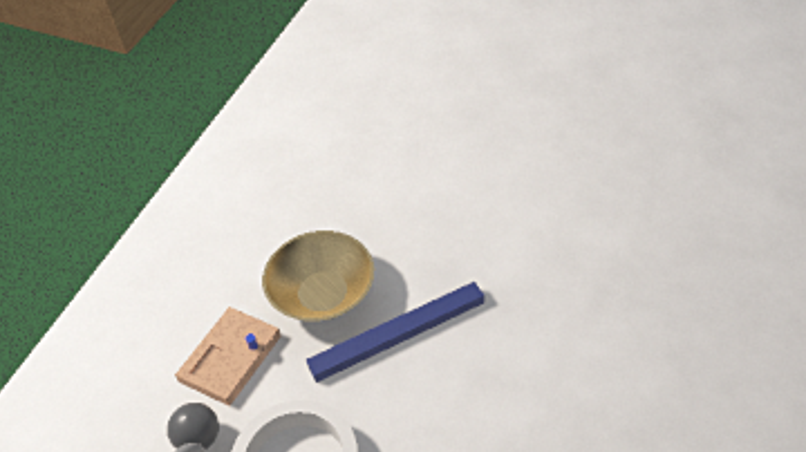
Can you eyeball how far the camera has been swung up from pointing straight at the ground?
around 39°
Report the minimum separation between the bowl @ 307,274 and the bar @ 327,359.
around 0.9in
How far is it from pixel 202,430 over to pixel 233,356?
around 3.2in
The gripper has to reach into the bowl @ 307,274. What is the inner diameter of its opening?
around 3.7in
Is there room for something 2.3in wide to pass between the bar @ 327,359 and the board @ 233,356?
no
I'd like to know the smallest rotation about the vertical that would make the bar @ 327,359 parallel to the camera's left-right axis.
around 26°
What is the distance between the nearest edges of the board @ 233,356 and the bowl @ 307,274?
around 0.6in
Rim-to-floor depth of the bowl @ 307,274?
around 1.0in
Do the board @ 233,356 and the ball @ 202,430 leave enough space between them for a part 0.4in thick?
yes
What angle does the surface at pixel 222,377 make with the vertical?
around 90°
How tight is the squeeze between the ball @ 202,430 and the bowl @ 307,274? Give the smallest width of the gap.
around 3.8in
